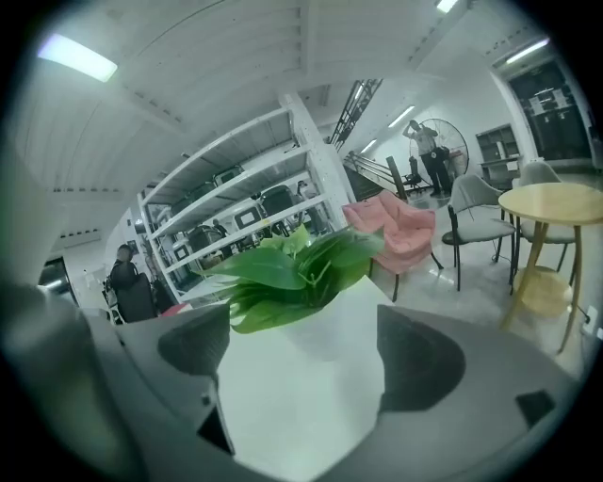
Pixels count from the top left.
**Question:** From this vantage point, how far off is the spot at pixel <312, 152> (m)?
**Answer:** 1.00

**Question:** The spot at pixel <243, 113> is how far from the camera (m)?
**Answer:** 1.57

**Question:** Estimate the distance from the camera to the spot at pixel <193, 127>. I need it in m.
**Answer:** 1.40

